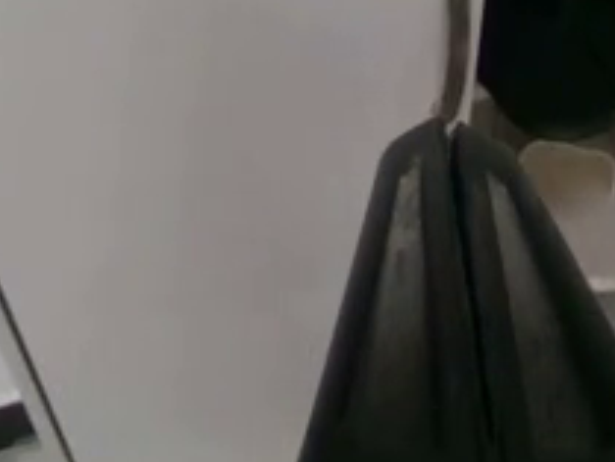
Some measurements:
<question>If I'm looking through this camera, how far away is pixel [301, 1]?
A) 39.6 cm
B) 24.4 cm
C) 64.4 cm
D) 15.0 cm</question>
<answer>A</answer>
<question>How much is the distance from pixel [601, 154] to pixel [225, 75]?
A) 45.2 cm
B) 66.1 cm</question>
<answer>A</answer>
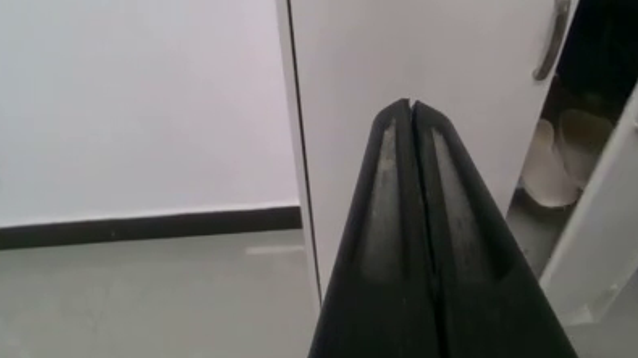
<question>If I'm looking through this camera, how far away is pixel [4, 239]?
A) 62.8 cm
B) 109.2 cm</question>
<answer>B</answer>
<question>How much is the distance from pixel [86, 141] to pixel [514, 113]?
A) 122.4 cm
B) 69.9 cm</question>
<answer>B</answer>
